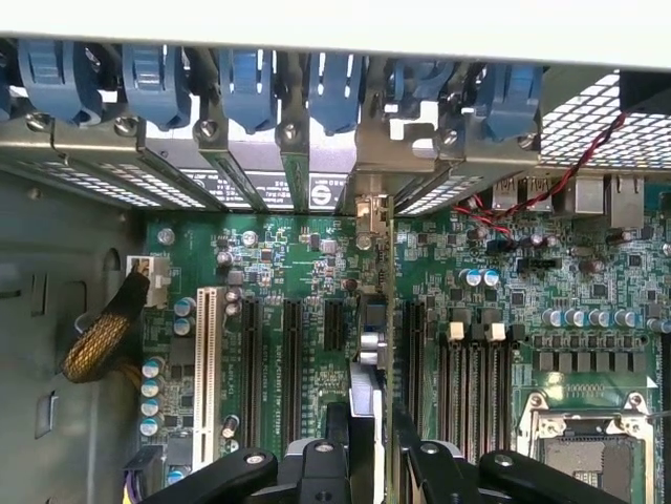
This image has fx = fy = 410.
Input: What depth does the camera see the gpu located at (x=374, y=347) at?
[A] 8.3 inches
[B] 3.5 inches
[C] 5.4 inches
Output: [C]
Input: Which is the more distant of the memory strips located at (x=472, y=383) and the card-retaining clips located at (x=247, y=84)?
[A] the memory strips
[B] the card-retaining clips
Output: [A]
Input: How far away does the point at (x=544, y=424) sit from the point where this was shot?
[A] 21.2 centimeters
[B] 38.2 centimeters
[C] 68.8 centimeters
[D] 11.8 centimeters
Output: [A]
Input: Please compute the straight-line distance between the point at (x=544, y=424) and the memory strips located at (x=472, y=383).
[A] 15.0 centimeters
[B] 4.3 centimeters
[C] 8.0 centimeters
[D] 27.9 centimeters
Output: [B]
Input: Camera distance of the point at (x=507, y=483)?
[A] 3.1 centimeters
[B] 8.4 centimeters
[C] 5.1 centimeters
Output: [B]
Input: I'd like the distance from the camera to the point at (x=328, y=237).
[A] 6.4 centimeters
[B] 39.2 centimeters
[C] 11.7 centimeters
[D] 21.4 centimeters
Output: [D]
